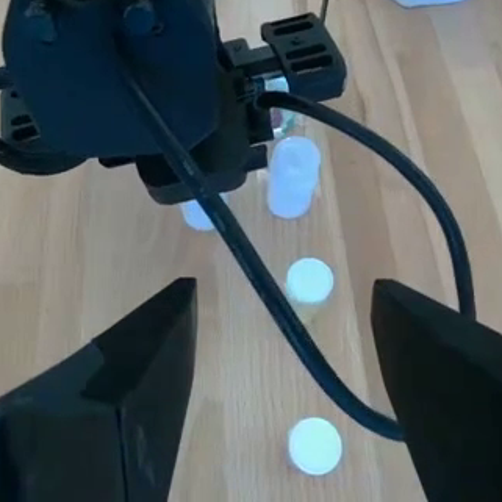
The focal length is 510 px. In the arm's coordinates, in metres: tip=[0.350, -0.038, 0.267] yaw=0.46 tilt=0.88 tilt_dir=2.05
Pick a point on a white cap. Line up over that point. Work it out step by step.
White cap: at (315, 438)
Where the gripper would land: (263, 435)
Gap right in the picture ≈ 0.025 m
Gap up in the picture ≈ -0.009 m
Picture right, in the arm's axes = (cos(yaw), sin(yaw)) = (cos(0.46), sin(0.46)) = (0.896, 0.444)
Picture up, in the arm's axes = (-sin(yaw), cos(yaw)) = (-0.444, 0.896)
Move = gap right × picture right + gap up × picture up = 0.025 × (0.896, 0.444) + (-0.009) × (-0.444, 0.896) = (0.026, 0.003) m
Target = tip + move = (0.350, -0.038) + (0.026, 0.003) = (0.376, -0.035) m
Length of the move = √(0.026² + 0.003²) = 0.026 m
Lined up before moving (within 0.02 m)? 0.026 ≥ 0.02, so no
